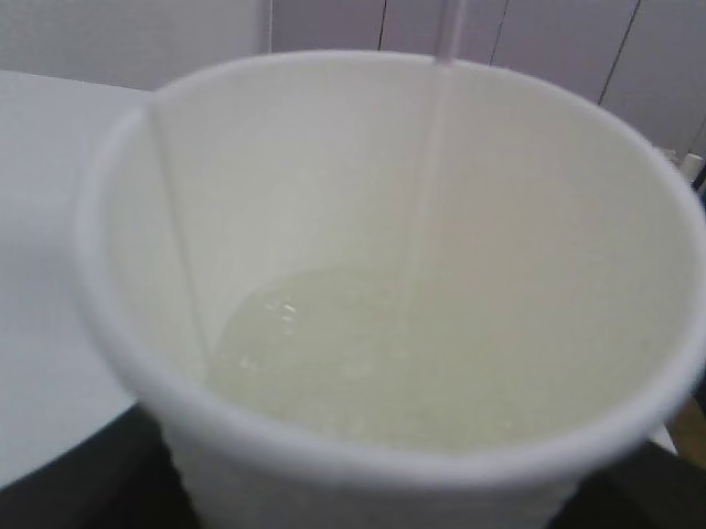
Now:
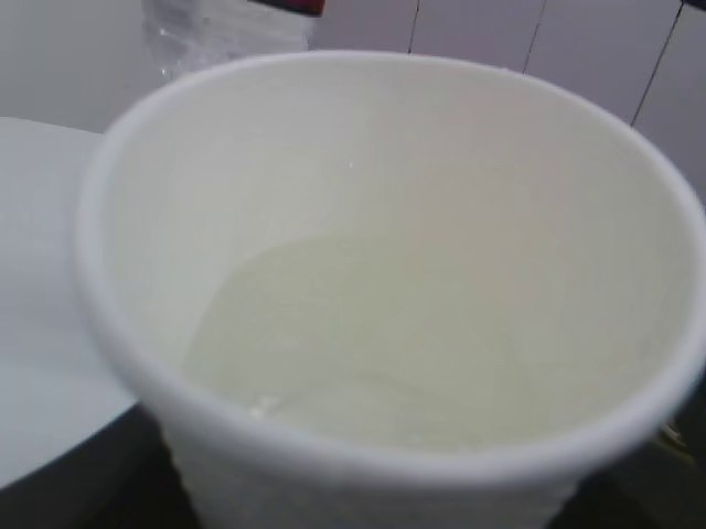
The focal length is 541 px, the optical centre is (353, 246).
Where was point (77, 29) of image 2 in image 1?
out of view
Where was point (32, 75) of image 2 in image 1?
out of view
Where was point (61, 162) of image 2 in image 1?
[21, 109]
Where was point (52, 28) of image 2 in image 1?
out of view
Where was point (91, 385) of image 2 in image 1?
[65, 333]
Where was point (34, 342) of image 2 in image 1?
[3, 293]
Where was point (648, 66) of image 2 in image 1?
out of view
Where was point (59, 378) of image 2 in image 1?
[31, 328]
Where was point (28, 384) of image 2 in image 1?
out of view
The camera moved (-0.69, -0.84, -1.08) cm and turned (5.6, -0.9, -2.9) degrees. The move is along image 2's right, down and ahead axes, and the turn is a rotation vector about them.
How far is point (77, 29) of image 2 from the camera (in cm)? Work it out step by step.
Same point in image 1: out of view, so can't triangulate
Estimated depth ≈ 63.2 cm
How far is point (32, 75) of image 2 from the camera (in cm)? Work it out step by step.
Same point in image 1: out of view, so can't triangulate
Estimated depth ≈ 61.1 cm
